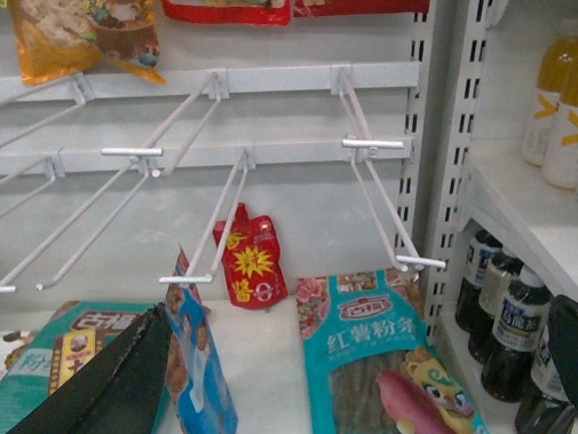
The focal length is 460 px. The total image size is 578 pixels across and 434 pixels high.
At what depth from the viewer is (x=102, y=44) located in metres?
0.503

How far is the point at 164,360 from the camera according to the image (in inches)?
3.90

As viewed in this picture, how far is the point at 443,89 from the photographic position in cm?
62.9

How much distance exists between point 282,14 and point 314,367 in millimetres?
432

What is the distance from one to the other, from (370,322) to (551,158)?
311mm

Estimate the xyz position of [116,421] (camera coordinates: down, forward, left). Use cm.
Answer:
(3.4, 7.6, 2.8)

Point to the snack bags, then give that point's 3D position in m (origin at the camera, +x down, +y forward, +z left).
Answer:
[390, 385], at (0.197, 0.525, -0.118)

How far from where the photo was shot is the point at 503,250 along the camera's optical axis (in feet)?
2.041

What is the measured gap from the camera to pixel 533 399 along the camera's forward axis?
1.728 ft

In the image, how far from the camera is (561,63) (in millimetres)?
516

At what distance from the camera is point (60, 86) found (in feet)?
1.839

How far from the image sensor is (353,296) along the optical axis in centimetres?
69.2

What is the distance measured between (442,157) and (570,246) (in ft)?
0.885

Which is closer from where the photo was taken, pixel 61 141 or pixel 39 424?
pixel 39 424

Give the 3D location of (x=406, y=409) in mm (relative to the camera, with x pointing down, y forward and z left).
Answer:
(214, 497, -130)

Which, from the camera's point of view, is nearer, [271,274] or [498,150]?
[498,150]

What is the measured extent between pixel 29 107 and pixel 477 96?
0.581 meters

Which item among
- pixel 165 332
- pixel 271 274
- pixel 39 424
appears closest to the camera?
pixel 39 424
